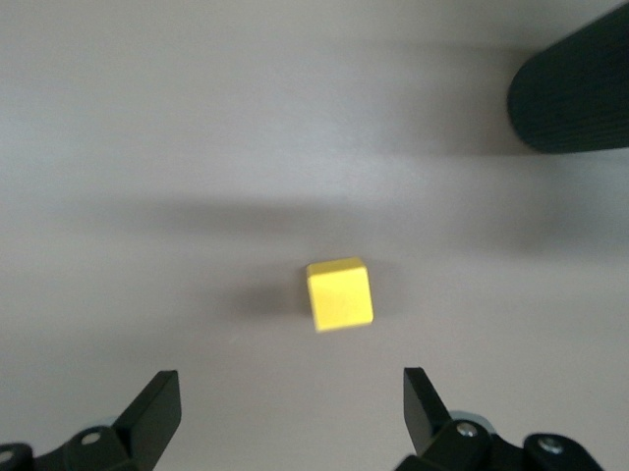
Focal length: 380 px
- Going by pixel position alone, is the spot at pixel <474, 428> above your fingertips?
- No.
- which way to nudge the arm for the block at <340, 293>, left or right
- I'd say right.
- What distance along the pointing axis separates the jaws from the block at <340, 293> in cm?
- The block at <340, 293>: 16.0cm.
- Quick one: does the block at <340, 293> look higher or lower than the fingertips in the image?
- In the image, the block at <340, 293> appears higher than the fingertips.
